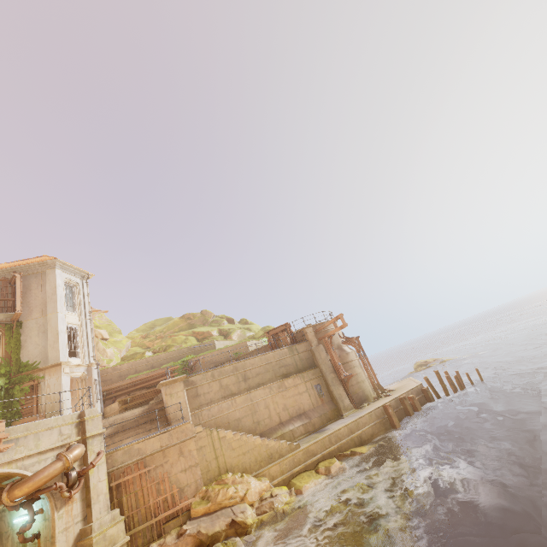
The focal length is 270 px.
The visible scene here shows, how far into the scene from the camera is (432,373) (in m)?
39.8

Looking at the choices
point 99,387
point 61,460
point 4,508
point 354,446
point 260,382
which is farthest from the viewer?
point 99,387

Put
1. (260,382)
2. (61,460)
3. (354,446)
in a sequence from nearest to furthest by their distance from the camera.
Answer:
1. (61,460)
2. (354,446)
3. (260,382)

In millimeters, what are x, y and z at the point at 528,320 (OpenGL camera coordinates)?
(59117, -10992, -63375)

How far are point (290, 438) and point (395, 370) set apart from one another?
201 feet

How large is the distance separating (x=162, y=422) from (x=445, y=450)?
603 inches

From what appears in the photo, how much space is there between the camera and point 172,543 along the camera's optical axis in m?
10.8

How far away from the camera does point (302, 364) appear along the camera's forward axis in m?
21.1

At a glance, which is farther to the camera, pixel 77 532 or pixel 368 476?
pixel 368 476

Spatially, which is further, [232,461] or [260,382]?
[260,382]

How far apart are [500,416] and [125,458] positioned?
20096 millimetres

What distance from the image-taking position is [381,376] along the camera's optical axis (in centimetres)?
6731

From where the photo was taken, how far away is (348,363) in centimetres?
2220

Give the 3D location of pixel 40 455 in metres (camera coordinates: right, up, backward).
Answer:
(-8.46, -6.59, -9.93)

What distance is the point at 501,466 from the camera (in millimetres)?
11039

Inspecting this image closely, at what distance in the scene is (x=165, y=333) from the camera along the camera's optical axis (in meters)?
37.7

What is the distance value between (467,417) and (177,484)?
17.8m

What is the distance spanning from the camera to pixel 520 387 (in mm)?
19547

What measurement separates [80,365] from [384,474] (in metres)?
21.5

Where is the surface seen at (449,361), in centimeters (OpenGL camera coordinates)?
(2637, -1315, -4106)

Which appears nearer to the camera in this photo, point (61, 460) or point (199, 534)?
point (61, 460)

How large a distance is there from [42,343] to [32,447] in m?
12.6

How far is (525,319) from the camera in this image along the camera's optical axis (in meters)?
70.9
